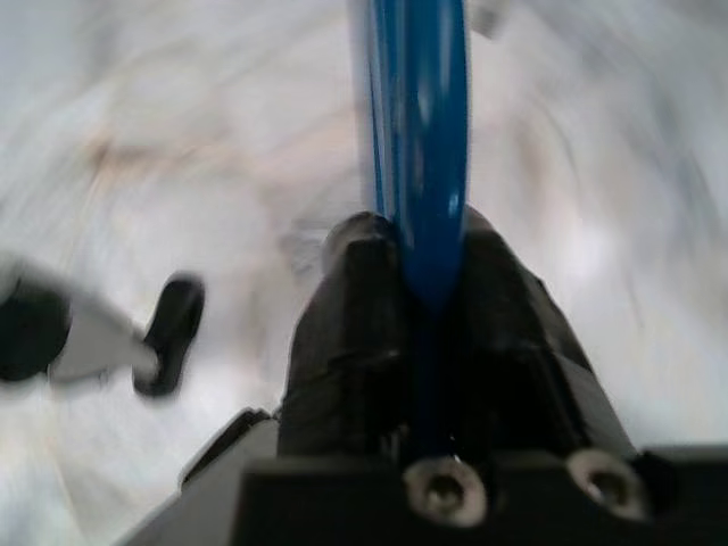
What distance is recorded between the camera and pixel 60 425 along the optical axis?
68.1cm

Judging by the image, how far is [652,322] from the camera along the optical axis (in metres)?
0.648

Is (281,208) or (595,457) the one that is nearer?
(595,457)

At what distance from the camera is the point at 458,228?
6.3cm

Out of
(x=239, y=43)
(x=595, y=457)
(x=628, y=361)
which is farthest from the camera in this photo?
(x=239, y=43)

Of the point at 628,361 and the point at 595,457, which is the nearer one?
the point at 595,457

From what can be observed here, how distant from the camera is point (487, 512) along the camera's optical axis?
5.4 centimetres

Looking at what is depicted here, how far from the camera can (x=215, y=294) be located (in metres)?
0.701

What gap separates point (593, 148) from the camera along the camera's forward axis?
738 millimetres

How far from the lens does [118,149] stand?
2.590 feet

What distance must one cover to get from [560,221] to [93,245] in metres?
0.738

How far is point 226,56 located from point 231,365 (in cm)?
54.0

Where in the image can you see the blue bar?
(418,148)

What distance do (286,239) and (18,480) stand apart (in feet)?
1.739

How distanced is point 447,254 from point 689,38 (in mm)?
984

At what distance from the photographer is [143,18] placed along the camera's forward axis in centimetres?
84.0

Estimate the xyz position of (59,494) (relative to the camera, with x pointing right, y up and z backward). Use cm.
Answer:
(-44.7, -33.7, -66.4)

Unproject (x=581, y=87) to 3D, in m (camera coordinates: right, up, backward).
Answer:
(0.364, 0.298, -0.766)
